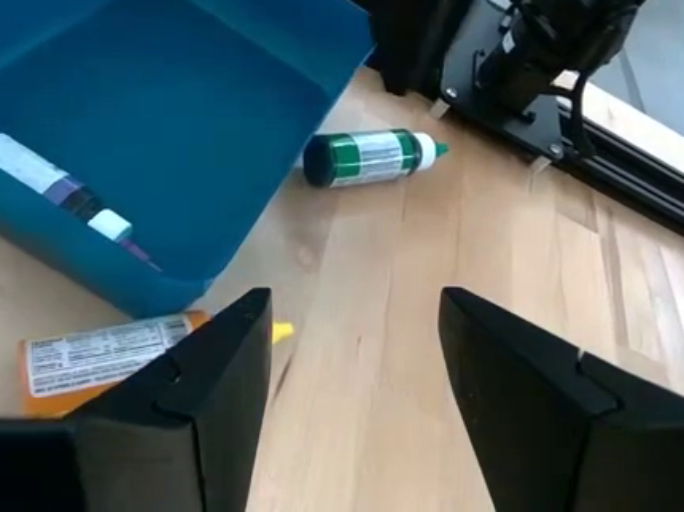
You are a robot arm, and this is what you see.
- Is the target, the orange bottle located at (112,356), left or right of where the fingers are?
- left
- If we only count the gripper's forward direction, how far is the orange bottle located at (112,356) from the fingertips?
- 7.6 cm
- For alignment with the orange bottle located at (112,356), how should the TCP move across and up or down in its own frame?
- left by 9.1 cm, then down by 6.5 cm
